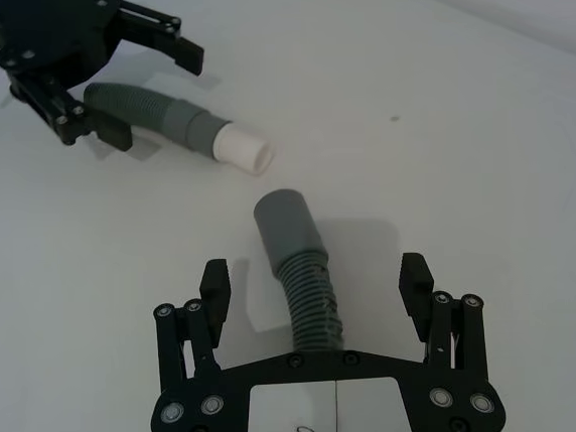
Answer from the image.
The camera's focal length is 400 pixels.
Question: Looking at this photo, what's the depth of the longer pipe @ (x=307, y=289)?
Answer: 16.0 cm

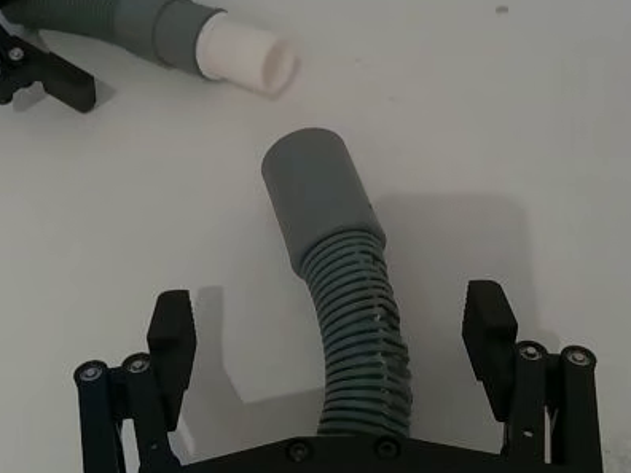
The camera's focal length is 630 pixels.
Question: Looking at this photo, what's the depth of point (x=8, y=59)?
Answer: 20.6 cm

